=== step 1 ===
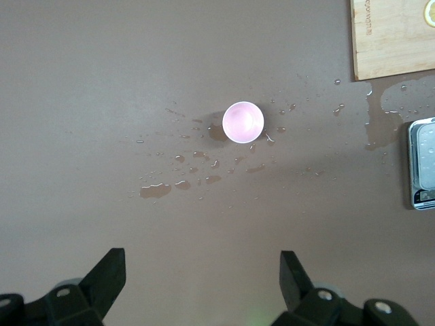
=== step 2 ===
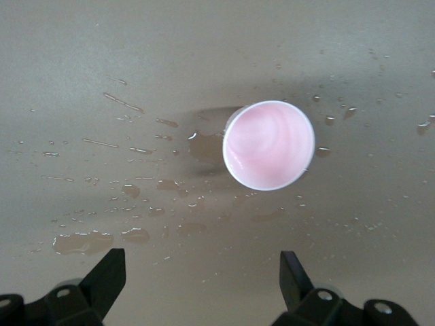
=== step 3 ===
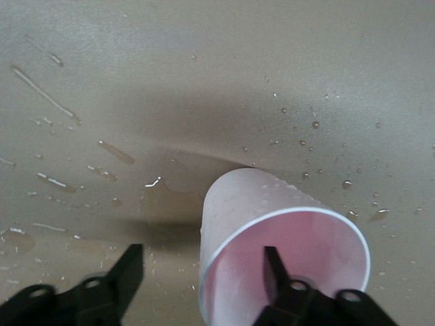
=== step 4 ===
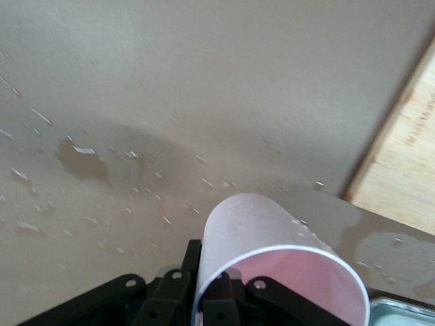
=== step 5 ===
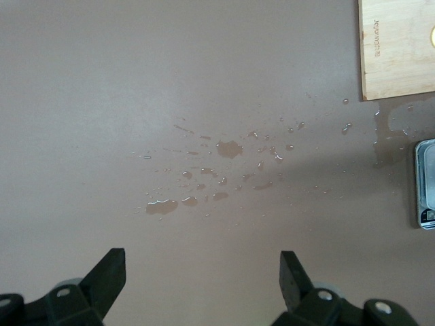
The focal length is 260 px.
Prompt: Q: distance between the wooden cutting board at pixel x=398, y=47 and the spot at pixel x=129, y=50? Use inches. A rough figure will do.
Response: approx. 21 inches

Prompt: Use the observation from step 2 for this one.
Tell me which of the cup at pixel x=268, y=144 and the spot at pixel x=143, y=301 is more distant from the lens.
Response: the spot at pixel x=143, y=301

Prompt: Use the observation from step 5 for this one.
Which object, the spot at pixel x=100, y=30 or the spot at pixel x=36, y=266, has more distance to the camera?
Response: the spot at pixel x=36, y=266

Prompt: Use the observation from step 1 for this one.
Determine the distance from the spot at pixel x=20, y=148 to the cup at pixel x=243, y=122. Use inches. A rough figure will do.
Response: approx. 20 inches

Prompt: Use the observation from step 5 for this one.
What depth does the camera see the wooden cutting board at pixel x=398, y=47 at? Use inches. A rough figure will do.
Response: approx. 21 inches

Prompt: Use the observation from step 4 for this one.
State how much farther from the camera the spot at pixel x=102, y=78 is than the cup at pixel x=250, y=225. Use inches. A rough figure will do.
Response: approx. 5 inches

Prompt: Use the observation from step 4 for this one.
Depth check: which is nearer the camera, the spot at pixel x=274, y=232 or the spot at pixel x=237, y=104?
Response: the spot at pixel x=274, y=232

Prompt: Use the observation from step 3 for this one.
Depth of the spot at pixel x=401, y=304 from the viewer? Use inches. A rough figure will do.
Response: approx. 10 inches

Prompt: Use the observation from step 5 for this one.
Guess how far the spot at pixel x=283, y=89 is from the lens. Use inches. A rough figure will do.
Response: approx. 22 inches

